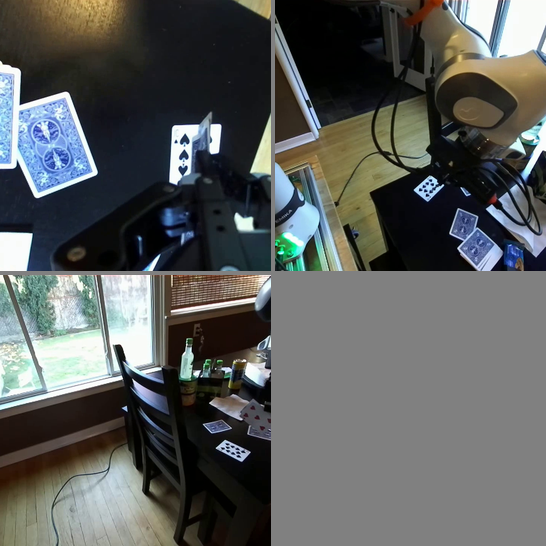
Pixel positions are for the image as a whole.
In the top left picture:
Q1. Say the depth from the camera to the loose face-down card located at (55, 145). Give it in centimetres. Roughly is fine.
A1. 27 cm

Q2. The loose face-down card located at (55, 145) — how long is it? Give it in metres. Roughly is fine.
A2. 0.09 m

